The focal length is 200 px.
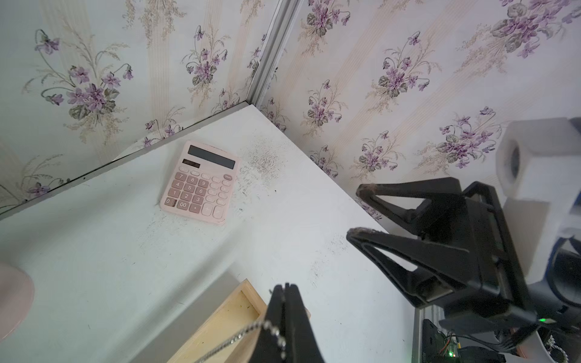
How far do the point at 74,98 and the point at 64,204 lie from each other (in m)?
0.153

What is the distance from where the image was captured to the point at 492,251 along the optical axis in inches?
5.27

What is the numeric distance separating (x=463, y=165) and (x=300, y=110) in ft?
1.511

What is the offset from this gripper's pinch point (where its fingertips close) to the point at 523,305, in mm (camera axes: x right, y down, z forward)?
(135, 17, 21)

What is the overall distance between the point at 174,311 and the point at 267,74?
0.599m

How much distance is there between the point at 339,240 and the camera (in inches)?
20.95

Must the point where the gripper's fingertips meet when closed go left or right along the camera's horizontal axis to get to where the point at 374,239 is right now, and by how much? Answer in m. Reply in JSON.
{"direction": "right", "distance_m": 0.067}

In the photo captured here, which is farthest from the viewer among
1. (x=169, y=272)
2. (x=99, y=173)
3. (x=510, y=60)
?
(x=510, y=60)

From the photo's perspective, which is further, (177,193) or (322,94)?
(322,94)

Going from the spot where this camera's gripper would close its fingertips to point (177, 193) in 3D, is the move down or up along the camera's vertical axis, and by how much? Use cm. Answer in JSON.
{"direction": "up", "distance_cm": 2.5}

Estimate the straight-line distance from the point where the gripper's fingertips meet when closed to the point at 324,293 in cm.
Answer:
39.2

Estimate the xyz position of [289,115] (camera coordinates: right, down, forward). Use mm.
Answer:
(8, -200, 687)

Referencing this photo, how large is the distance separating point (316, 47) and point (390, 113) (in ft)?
0.844

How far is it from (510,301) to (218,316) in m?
0.347

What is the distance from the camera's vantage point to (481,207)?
0.156 m

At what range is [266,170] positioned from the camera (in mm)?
539

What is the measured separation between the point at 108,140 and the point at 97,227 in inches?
5.74

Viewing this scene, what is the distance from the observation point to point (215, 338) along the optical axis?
0.310 metres

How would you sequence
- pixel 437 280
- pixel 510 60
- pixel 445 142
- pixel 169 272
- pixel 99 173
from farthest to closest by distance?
pixel 445 142
pixel 510 60
pixel 99 173
pixel 169 272
pixel 437 280

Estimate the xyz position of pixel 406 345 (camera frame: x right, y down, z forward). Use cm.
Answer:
(27.3, 35.5, 46.2)

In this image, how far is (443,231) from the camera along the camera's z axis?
178 mm

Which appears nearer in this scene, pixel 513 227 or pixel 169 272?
pixel 513 227

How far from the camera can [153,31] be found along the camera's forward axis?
1.025 ft

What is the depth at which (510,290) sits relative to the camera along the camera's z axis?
0.408 feet

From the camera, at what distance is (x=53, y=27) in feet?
0.736

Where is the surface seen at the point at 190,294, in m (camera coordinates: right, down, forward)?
(-0.154, 0.174, 0.326)

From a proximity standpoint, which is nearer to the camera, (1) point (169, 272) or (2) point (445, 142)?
(1) point (169, 272)
